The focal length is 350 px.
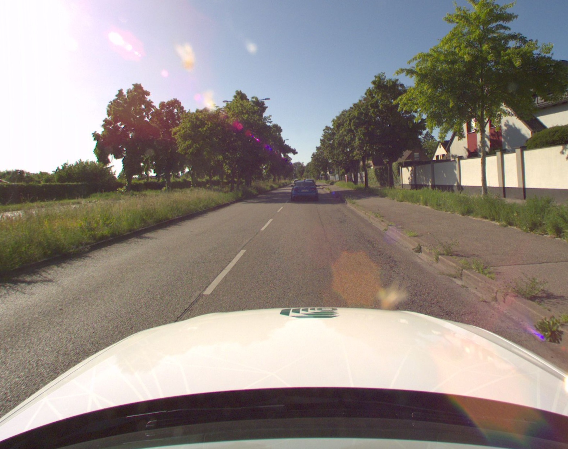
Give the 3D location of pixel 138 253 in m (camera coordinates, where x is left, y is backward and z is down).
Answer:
(3.21, -8.16, 0.59)

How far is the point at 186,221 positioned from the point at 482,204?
11.0 m

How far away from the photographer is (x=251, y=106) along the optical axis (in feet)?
119

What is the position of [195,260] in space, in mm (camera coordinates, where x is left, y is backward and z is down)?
(1721, -7114, 653)

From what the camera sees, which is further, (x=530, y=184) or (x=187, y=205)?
(x=187, y=205)

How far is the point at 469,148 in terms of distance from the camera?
25.0 m

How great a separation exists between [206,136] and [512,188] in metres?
22.7

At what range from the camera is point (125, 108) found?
42.6 meters

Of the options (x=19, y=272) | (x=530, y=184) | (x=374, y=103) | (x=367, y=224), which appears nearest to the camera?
(x=19, y=272)

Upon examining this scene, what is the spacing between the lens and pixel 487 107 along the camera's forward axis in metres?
9.60

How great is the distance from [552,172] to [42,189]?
44464mm

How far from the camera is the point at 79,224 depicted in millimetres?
9834

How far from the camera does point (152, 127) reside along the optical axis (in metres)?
45.7

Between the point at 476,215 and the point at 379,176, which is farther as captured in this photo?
the point at 379,176

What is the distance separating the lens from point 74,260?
7898 mm

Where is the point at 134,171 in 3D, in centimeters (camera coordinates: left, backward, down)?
(1910, -4562, -692)

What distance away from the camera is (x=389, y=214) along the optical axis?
13089mm

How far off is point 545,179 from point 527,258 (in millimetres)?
9143

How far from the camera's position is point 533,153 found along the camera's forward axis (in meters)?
12.8

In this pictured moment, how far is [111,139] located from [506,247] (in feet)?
149

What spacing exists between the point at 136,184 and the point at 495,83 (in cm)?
5869

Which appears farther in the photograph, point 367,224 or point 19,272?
point 367,224

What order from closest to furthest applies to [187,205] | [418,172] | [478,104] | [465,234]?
[465,234] < [478,104] < [187,205] < [418,172]
